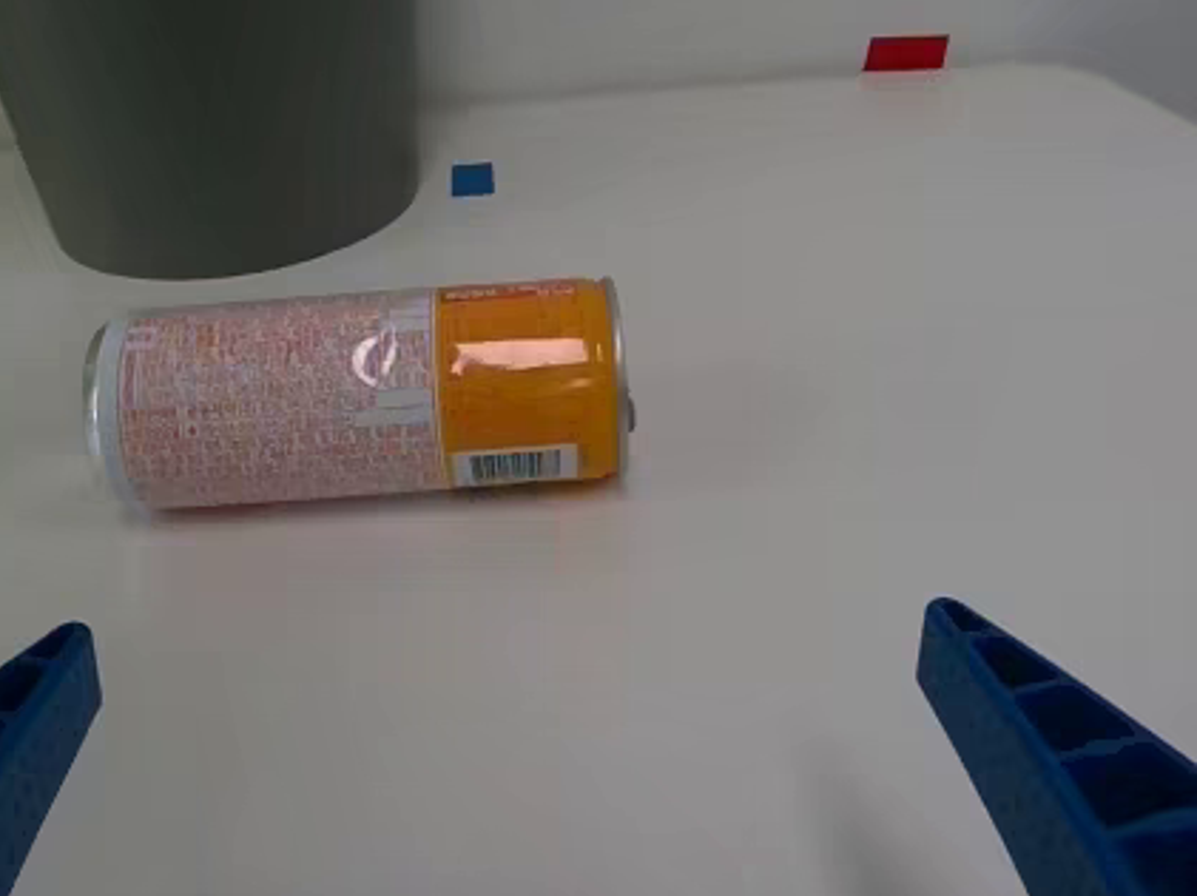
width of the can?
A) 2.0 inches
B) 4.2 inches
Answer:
A)
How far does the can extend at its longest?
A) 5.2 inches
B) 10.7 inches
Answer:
A)
